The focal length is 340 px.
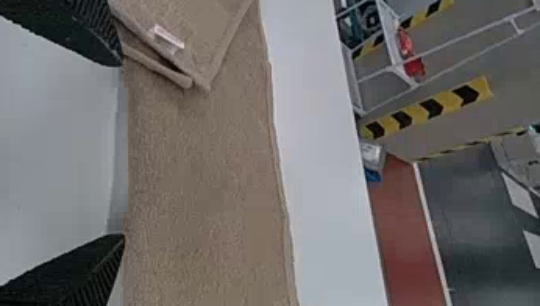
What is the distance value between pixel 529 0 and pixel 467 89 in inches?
20.82

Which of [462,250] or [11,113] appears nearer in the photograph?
[11,113]

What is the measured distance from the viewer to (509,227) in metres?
4.820

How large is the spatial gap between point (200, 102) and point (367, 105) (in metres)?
2.167

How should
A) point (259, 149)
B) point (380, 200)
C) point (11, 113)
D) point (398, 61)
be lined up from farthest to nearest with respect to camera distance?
point (380, 200), point (398, 61), point (259, 149), point (11, 113)

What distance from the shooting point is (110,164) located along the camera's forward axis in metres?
0.246

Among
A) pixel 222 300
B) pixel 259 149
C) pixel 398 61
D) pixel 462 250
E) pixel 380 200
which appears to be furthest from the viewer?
pixel 462 250

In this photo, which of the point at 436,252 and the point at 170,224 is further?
the point at 436,252

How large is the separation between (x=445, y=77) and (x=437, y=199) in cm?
147.0

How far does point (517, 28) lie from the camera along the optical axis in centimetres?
167.5

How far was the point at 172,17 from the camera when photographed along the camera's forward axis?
0.303 meters

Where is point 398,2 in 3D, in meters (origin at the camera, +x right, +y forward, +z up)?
(0.859, 2.274, 1.009)

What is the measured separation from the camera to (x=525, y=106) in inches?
81.51

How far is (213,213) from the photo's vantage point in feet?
0.906

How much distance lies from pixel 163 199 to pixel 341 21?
280.1 centimetres

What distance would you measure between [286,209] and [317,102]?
20.0cm

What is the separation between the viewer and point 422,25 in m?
2.202

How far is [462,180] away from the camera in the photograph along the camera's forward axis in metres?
3.907

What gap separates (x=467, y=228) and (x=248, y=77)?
12.323 feet

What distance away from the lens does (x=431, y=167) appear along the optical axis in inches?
127.26

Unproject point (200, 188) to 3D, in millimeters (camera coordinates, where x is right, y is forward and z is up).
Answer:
(-57, 275, -29)

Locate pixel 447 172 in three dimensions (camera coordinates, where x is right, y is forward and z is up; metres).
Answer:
(1.816, 3.538, -0.200)

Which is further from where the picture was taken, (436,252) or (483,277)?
(483,277)
